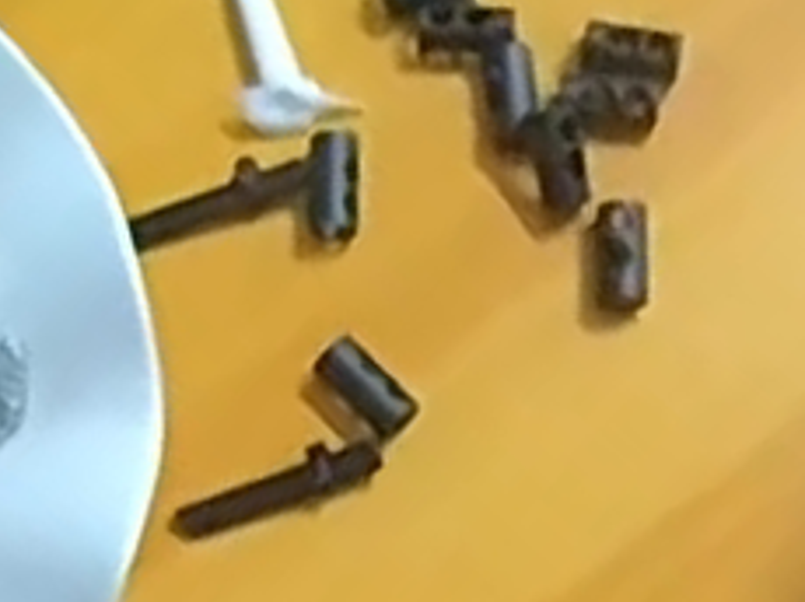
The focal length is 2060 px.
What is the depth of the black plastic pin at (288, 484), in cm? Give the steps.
Edges: (174, 535), (379, 449)
Physical span ~ 3.8 cm
Apparent span = sqrt((379 - 174)**2 + (535 - 449)**2) = 222 px
Distance = focal length * physical span / apparent span = 2060 * 3.8 / 222 = 35.3 cm
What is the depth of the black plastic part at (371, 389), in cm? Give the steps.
Edges: (322, 349), (406, 430)
Physical span ~ 2.0 cm
Apparent span = sqrt((406 - 322)**2 + (430 - 349)**2) = 117 px
Distance = focal length * physical span / apparent span = 2060 * 2.0 / 117 = 35.2 cm
